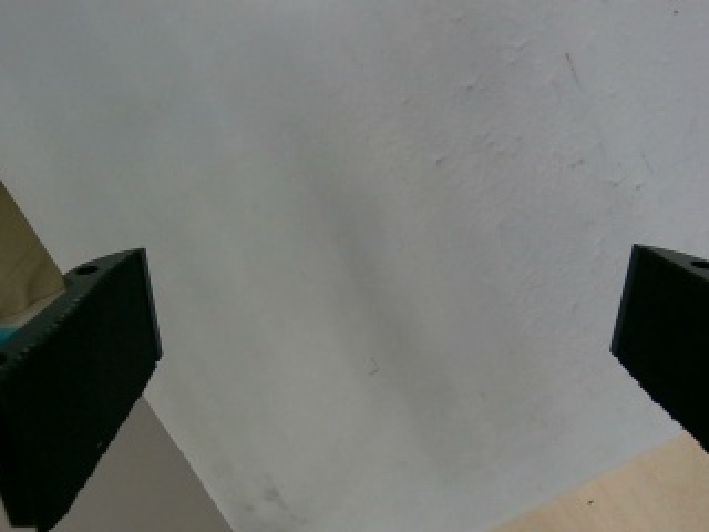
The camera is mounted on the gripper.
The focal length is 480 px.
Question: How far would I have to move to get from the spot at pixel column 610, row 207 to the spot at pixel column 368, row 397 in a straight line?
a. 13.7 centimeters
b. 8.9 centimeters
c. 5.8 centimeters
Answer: a.

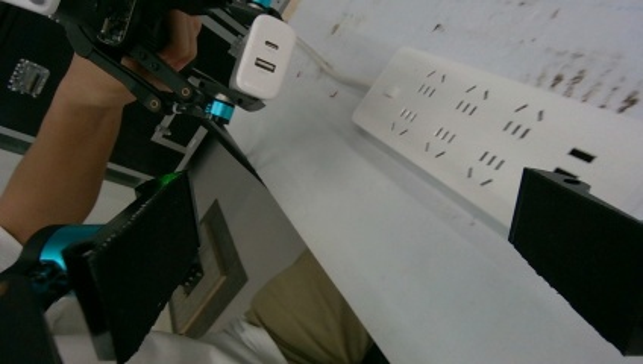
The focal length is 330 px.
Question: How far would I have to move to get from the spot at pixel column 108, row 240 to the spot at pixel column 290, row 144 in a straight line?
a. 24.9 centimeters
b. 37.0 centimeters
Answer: b.

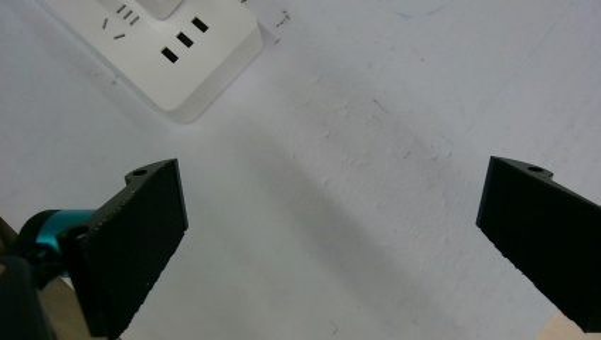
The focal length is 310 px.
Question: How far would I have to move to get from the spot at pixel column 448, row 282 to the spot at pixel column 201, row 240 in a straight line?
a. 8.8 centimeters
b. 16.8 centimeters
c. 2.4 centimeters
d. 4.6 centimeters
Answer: b.

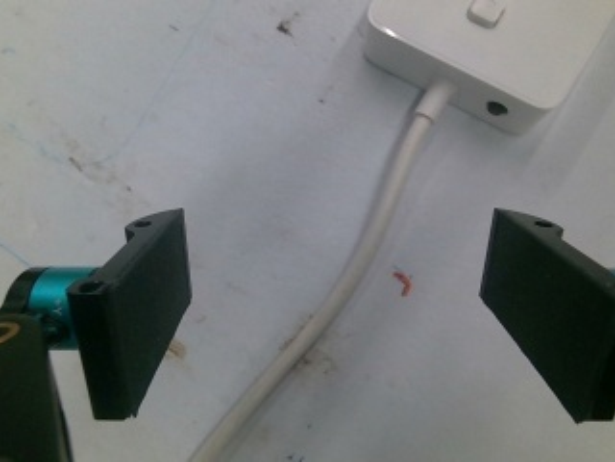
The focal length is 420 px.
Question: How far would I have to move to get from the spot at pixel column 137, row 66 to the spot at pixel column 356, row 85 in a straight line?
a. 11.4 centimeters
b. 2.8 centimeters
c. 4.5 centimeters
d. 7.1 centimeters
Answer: a.

